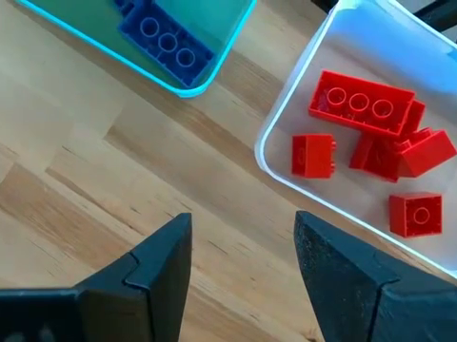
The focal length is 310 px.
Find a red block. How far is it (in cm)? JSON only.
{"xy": [415, 208], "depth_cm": 24.7}
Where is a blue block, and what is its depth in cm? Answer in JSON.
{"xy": [149, 27], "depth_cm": 21.8}
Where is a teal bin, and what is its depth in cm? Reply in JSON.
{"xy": [212, 19], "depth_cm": 24.2}
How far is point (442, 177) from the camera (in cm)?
27.0
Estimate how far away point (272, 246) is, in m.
0.260
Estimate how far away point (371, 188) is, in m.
0.265
